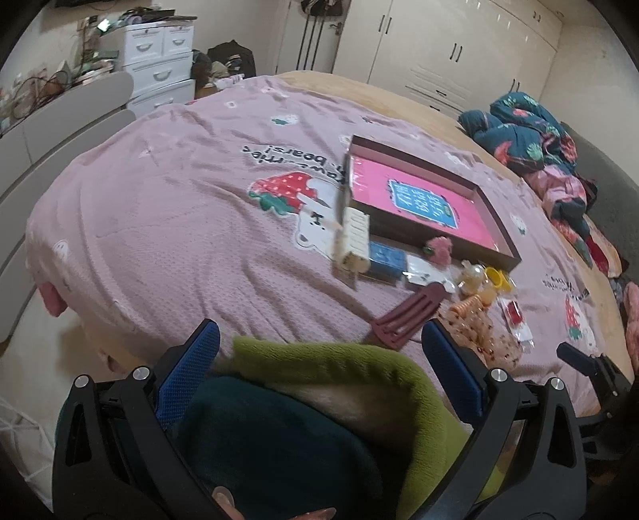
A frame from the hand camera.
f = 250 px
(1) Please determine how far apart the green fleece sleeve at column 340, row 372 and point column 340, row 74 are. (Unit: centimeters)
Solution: Around 285.0 centimetres.
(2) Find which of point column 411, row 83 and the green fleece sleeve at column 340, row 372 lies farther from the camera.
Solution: Point column 411, row 83.
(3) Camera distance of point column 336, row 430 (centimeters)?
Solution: Around 14.3 centimetres.
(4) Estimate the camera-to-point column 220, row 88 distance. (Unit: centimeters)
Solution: Around 123.4 centimetres.
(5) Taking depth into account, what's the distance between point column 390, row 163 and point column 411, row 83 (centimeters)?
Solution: Around 243.1 centimetres.
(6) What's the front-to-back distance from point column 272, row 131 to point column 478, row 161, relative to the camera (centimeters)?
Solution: Around 24.5 centimetres.
